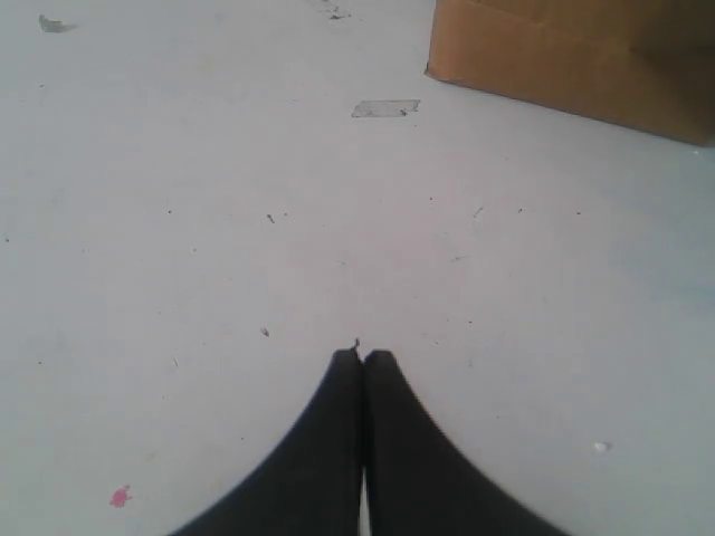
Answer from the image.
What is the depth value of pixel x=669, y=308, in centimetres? 28.8 centimetres
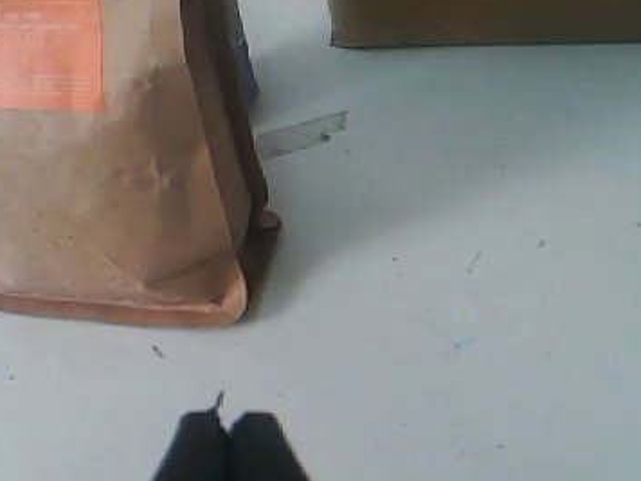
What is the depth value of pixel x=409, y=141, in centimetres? 40.4 centimetres
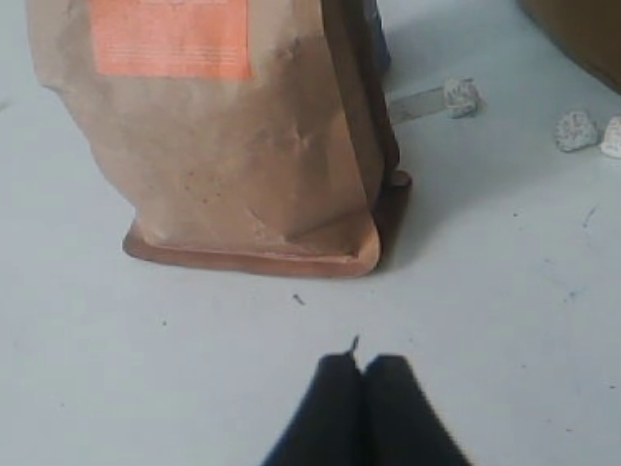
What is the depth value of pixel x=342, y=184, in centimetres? 28.9 centimetres
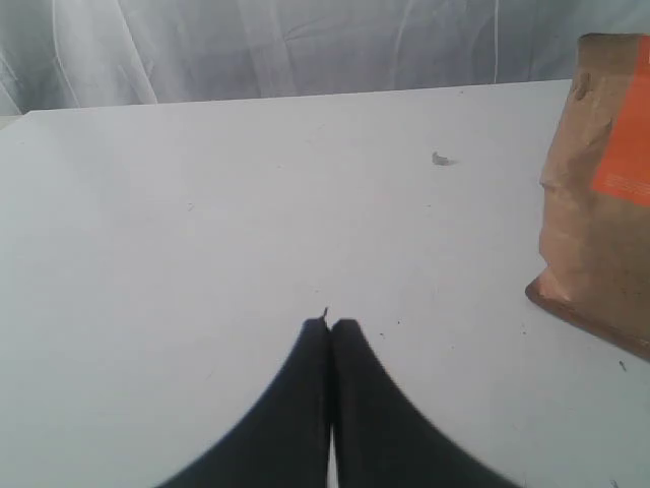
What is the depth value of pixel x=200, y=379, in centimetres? 31.5 centimetres
